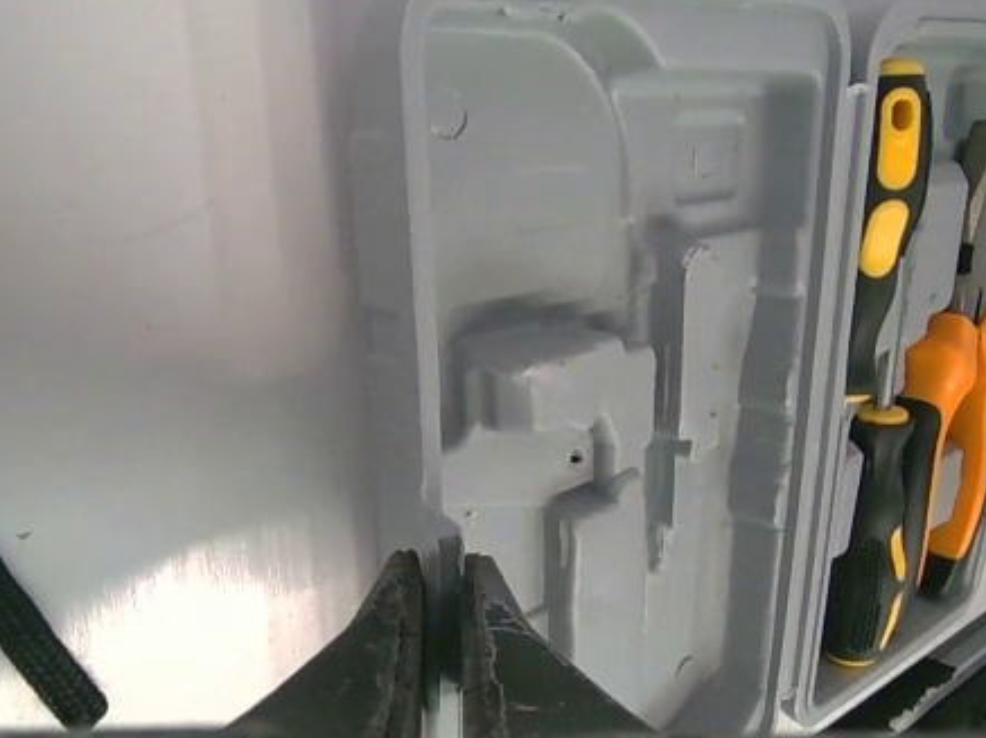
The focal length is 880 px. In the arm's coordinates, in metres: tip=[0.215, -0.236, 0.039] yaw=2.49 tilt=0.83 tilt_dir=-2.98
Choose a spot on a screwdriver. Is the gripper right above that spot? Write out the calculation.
Screwdriver: at (896, 183)
Spot straight below the gripper: (402, 555)
Error right in the image ≈ 0.148 m
Error up in the image ≈ 0.064 m
Image right, in the arm's axes = (cos(yaw), sin(yaw)) = (cos(2.49), sin(2.49)) = (-0.795, 0.606)
Image up, in the arm's axes = (-sin(yaw), cos(yaw)) = (-0.606, -0.795)
Move = error right × image right + error up × image up = 0.148 × (-0.795, 0.606) + 0.064 × (-0.606, -0.795) = (-0.156, 0.039) m
Target = tip + move = (0.215, -0.236) + (-0.156, 0.039) = (0.059, -0.197) m
Distance to move = √((-0.156)² + 0.039²) = 0.161 m
Lined up (within 0.02 m)? 0.161 ≥ 0.02, so no
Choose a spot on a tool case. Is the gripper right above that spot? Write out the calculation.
Tool case: at (612, 161)
Spot straight below the gripper: (402, 555)
Error right in the image ≈ 0.060 m
Error up in the image ≈ 0.067 m
Image right, in the arm's axes = (cos(yaw), sin(yaw)) = (cos(2.49), sin(2.49)) = (-0.795, 0.606)
Image up, in the arm's axes = (-sin(yaw), cos(yaw)) = (-0.606, -0.795)
Move = error right × image right + error up × image up = 0.060 × (-0.795, 0.606) + 0.067 × (-0.606, -0.795) = (-0.088, -0.017) m
Target = tip + move = (0.215, -0.236) + (-0.088, -0.017) = (0.127, -0.253) m
Distance to move = √((-0.088)² + (-0.017)²) = 0.090 m
Lined up (within 0.02 m)? 0.090 ≥ 0.02, so no
